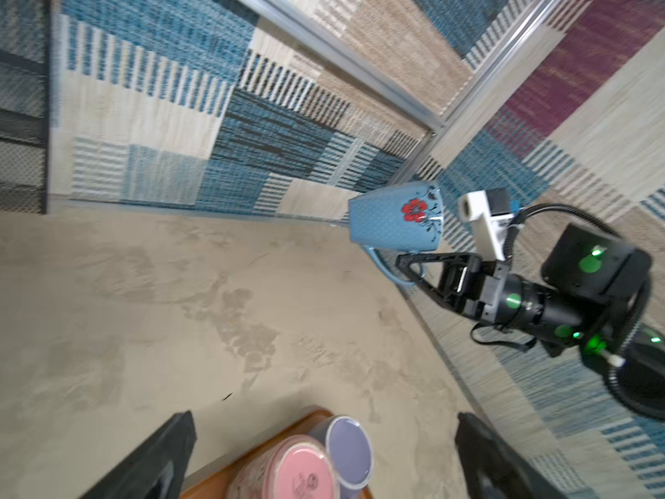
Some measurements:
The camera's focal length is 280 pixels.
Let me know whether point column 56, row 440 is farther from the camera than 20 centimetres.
yes
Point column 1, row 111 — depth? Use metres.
Somewhere near 0.330 metres.
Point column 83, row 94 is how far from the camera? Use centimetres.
Depth: 37.1 centimetres.
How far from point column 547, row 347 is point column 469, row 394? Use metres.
Roughly 0.489 metres in a straight line.
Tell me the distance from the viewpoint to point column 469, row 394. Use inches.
Somewhere near 29.2 inches.
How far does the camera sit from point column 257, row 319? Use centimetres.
It's 50.3 centimetres away.
